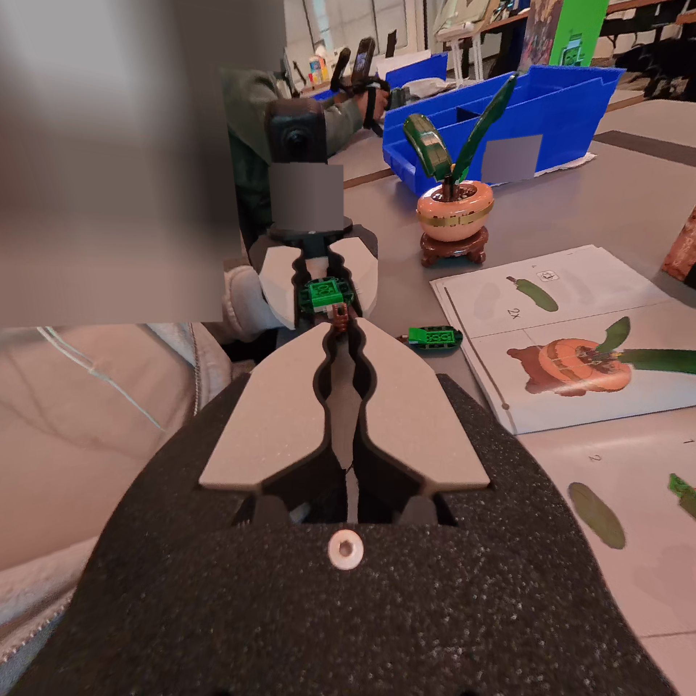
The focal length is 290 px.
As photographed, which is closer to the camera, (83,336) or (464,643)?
(464,643)

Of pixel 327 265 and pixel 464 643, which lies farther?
pixel 327 265

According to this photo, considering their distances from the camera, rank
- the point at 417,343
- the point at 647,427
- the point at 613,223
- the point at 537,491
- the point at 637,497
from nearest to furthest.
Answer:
the point at 537,491
the point at 637,497
the point at 647,427
the point at 417,343
the point at 613,223

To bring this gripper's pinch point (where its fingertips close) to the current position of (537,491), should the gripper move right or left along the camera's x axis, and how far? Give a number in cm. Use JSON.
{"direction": "right", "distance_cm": 4.2}

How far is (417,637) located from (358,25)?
729.3 centimetres

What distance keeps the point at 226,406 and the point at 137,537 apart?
3.4 cm

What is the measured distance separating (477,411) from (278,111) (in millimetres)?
233

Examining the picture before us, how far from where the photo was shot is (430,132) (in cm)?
32.0

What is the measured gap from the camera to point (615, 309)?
253mm

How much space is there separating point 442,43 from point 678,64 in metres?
3.51

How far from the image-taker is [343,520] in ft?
0.62

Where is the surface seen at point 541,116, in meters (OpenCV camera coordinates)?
(0.272, -0.326, 0.411)

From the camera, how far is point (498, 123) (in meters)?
0.41

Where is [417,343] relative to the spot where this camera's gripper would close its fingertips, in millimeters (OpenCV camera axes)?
(66, 7, 126)

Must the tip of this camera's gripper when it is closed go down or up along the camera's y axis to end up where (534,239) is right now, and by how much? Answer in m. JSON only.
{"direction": "up", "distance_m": 0.121}

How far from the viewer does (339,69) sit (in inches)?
34.48

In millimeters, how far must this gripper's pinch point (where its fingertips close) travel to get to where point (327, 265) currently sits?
119

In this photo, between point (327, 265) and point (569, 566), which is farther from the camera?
point (327, 265)

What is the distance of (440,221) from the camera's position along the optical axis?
12.30 inches

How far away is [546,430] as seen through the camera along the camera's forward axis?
0.20m

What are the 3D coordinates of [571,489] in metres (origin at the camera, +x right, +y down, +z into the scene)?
(0.130, 0.082, 0.170)

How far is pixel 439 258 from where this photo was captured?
35.7cm

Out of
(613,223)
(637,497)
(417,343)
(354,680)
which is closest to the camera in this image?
(354,680)

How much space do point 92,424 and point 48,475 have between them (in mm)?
31

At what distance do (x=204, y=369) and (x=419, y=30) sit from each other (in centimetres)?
708.6

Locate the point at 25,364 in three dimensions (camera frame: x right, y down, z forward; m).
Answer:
(-0.177, 0.009, 0.160)

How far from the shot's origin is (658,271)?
0.27 m
